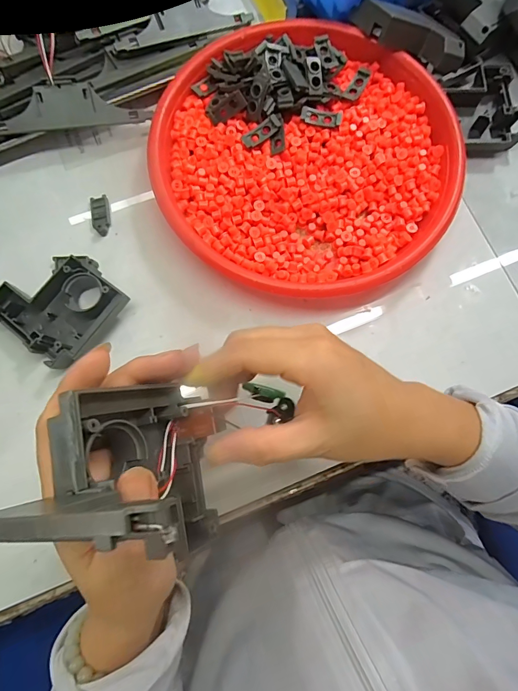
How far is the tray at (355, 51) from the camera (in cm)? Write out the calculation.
Edge pixels: (147, 159), (467, 159)
Actual size ≈ 27.1 cm
Size in the image = 467 - 147 = 320 px
Focal length ≈ 380 px
Depth = focal length × actual size / size in the image = 380 × 27.1 / 320 = 32.2 cm
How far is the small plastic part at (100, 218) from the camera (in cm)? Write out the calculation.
Edge pixels: (98, 197), (103, 237)
Actual size ≈ 3.5 cm
Size in the image = √((103 - 98)² + (237 - 197)²) = 40 px
Depth = focal length × actual size / size in the image = 380 × 3.5 / 40 = 33.2 cm
